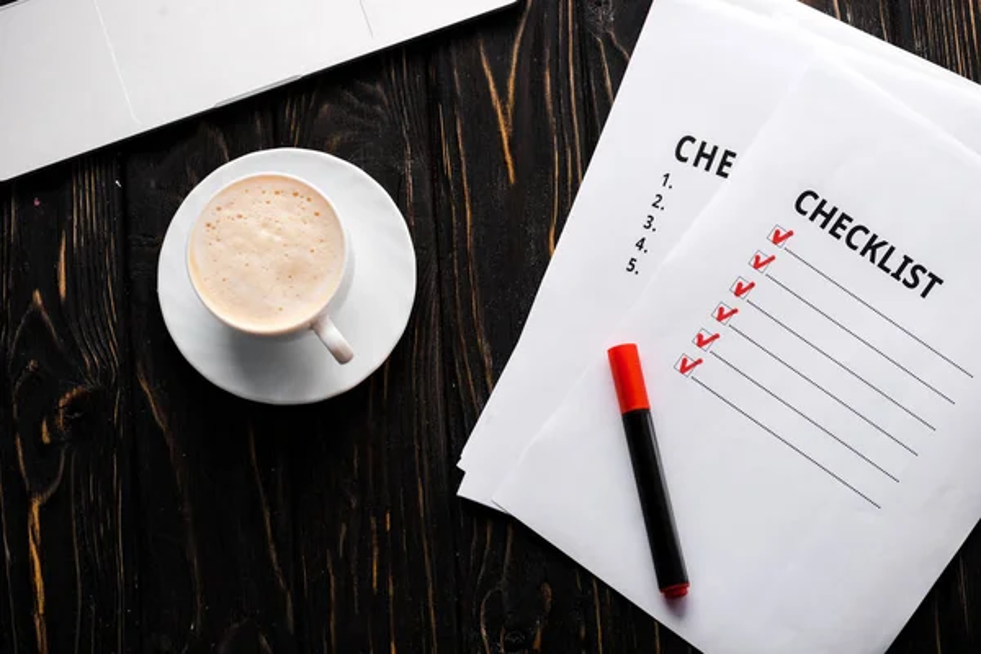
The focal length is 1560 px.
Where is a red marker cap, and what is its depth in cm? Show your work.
Position in the image: (628, 378)
Edges: (620, 345), (636, 409)
Apparent span = √((636 − 620)² + (409 − 345)²) = 66 px
True span ≈ 3.5 cm
Depth = focal length × true span / apparent span = 1560 × 3.5 / 66 = 82.7 cm
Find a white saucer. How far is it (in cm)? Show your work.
Position in the image: (353, 316)
Edges: (193, 365), (399, 215)
Apparent span = √((399 − 193)² + (365 − 215)²) = 255 px
True span ≈ 13.5 cm
Depth = focal length × true span / apparent span = 1560 × 13.5 / 255 = 82.6 cm
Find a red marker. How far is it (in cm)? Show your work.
Position in the image: (648, 471)
Edges: (622, 347), (677, 595)
Apparent span = √((677 − 622)² + (595 − 347)²) = 254 px
True span ≈ 13.3 cm
Depth = focal length × true span / apparent span = 1560 × 13.3 / 254 = 81.7 cm
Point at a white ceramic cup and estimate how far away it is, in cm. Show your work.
Position in the image: (318, 313)
Edges: (216, 192), (350, 358)
Apparent span = √((350 − 216)² + (358 − 192)²) = 213 px
True span ≈ 10.7 cm
Depth = focal length × true span / apparent span = 1560 × 10.7 / 213 = 78.4 cm
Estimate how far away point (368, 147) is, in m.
0.857
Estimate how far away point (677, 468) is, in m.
0.826
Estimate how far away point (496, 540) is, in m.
0.838
